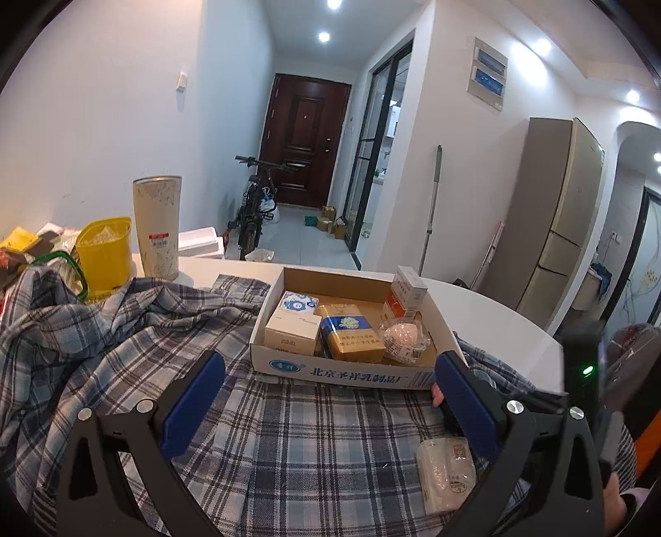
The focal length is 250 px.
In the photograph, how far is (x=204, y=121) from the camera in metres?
1.245

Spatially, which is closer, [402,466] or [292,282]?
[402,466]

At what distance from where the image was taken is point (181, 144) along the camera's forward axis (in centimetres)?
104.6

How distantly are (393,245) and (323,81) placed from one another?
3.298 meters

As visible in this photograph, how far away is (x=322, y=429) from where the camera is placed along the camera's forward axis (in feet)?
0.688

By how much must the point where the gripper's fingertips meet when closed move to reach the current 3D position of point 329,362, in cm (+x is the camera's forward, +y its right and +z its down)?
(10.6, 0.0, 4.5)

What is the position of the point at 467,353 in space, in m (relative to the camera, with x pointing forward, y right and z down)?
(0.313, 0.195, 0.107)

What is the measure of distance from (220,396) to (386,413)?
0.170m

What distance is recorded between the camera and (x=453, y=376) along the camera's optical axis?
90mm

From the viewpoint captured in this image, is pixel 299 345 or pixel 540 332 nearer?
pixel 299 345

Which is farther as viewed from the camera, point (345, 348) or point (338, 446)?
point (345, 348)

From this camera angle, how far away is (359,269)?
2389 millimetres

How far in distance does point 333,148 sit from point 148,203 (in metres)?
3.953

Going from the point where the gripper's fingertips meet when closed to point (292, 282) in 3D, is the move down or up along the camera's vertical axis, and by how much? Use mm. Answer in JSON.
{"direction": "up", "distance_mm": 29}

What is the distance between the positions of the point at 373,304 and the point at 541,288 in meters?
1.634

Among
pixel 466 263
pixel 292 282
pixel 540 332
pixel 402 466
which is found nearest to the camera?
pixel 402 466

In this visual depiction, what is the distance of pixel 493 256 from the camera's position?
1701 mm

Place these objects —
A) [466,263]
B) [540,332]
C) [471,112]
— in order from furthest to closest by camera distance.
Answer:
1. [466,263]
2. [471,112]
3. [540,332]

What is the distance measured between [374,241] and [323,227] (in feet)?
4.985

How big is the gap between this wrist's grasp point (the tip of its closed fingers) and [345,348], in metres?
0.123

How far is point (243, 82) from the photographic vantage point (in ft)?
5.598

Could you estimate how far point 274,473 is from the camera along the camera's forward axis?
16.1 cm

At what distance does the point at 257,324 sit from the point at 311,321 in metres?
0.057

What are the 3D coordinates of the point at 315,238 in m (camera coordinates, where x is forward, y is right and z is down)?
(2.951, -0.171, -0.478)

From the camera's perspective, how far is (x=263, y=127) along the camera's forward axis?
3.346m

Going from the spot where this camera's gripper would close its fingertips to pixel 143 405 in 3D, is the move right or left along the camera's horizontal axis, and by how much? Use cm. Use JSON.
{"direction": "left", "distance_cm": 6.2}

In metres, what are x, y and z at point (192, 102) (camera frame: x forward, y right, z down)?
(0.985, -0.755, -0.965)
